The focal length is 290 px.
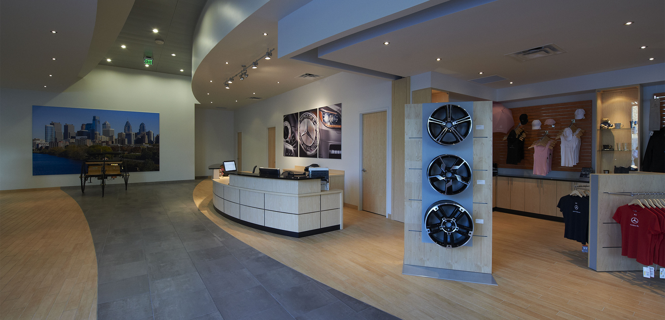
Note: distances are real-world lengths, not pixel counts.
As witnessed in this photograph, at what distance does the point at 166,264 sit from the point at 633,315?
488 centimetres

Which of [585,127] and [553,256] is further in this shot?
[585,127]

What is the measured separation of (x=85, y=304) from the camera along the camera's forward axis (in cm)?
273

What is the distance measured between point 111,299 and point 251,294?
131cm

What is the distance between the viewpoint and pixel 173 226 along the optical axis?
5445 mm

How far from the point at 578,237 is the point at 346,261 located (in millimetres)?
3235

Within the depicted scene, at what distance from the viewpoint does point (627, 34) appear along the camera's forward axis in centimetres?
345

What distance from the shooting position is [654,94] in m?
4.99

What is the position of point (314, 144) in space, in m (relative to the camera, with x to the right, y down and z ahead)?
(-0.53, -0.45, 8.48)

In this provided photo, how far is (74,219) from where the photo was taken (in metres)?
5.94

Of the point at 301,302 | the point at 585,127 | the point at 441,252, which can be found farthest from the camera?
the point at 585,127

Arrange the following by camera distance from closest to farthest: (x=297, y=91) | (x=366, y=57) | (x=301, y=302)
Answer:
(x=301, y=302) < (x=366, y=57) < (x=297, y=91)

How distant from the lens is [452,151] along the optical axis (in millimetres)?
3404

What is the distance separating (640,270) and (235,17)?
6404 millimetres

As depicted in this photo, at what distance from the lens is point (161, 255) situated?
13.0 ft

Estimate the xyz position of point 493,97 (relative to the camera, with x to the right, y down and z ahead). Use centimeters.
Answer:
(370, -145, 677)

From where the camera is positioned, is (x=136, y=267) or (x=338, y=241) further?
(x=338, y=241)

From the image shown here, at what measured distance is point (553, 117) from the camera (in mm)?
6508

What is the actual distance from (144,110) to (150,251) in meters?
8.96

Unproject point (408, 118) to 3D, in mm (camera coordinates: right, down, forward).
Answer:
(933, -515, 3607)

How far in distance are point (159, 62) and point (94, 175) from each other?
4.12m

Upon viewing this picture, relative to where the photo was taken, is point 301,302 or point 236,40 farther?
point 236,40

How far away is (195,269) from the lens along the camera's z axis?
3533mm
